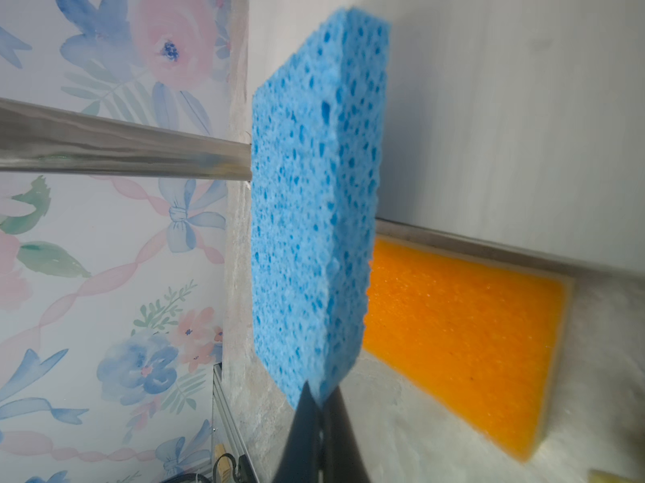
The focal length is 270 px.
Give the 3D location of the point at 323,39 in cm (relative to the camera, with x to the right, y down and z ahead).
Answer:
(0.0, -4.5, 6.5)

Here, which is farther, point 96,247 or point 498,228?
point 96,247

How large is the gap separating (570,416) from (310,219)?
129mm

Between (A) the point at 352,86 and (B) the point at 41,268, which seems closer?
(A) the point at 352,86

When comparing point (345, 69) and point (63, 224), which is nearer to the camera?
point (345, 69)

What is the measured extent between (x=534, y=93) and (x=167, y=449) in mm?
850

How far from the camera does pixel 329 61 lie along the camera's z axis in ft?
0.208

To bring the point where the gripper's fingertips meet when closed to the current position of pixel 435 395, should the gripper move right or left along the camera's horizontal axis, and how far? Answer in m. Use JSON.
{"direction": "right", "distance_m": 0.059}

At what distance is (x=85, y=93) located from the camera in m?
0.399

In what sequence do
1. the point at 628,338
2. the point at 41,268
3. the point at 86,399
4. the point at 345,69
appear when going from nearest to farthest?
the point at 345,69 → the point at 628,338 → the point at 41,268 → the point at 86,399

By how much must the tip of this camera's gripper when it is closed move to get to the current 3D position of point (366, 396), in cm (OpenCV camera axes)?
(3.5, 6.1, 11.3)

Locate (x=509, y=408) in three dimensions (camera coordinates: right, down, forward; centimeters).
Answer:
(7.5, 6.3, 10.9)

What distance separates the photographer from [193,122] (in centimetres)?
48.5

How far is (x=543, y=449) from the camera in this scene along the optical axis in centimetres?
11.7

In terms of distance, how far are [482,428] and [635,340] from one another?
0.209 feet

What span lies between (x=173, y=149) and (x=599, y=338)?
22.6 cm

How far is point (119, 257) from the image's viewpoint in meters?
0.469

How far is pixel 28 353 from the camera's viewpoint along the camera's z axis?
428 millimetres

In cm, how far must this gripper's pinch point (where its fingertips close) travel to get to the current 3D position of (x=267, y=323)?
3.2

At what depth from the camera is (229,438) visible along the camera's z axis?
53.4 centimetres

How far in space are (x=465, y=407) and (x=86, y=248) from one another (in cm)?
55.3

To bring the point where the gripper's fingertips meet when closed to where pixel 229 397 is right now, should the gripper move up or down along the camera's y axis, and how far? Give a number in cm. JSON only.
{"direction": "down", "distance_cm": 23.6}

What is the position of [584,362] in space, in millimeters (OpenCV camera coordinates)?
(101, 44, 105)

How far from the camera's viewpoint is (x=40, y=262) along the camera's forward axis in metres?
0.410

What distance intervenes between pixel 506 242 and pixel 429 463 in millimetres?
160

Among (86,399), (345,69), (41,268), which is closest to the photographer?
(345,69)

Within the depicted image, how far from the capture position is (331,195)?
0.220 feet
